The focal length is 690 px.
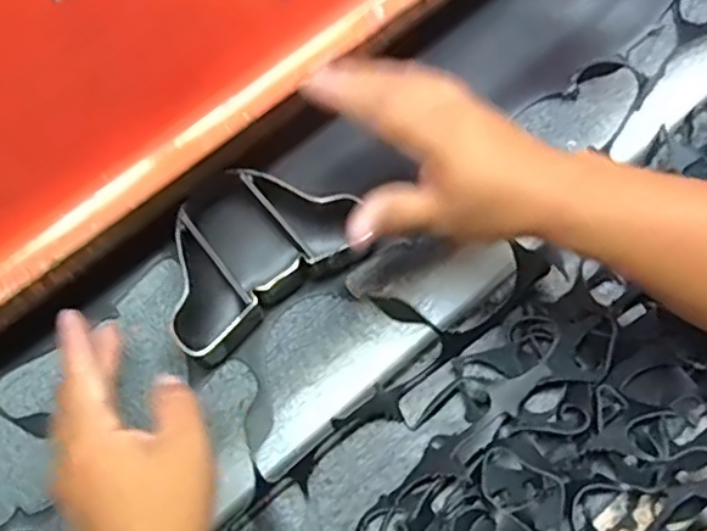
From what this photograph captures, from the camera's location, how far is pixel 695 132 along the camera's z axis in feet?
1.709

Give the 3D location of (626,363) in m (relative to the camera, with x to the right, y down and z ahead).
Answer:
(0.176, 0.063, 0.442)

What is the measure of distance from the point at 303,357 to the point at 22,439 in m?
0.177

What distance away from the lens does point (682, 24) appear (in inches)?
20.41

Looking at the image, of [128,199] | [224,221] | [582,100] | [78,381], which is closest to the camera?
[78,381]

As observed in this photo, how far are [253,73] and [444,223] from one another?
0.164m

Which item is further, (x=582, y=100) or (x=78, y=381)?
(x=582, y=100)

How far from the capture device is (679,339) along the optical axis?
0.433 metres

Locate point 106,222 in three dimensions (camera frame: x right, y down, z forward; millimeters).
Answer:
(-144, -25, 400)

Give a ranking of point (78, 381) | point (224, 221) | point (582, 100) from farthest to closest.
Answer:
point (582, 100), point (224, 221), point (78, 381)

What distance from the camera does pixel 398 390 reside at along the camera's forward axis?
445mm

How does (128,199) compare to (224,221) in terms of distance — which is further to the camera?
(224,221)

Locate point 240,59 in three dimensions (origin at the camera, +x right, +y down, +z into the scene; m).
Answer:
(-0.071, -0.129, 0.429)

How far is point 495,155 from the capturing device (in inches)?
14.35

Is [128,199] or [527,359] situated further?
[527,359]

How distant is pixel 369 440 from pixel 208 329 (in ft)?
0.413

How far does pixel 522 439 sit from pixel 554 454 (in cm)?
2.1

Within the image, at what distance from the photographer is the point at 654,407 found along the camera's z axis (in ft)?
1.383

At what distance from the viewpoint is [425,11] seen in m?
0.464

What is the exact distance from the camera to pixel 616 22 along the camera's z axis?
0.517m

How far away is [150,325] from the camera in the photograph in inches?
17.56

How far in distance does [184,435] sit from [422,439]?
6.66 inches

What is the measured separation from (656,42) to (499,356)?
26.8cm
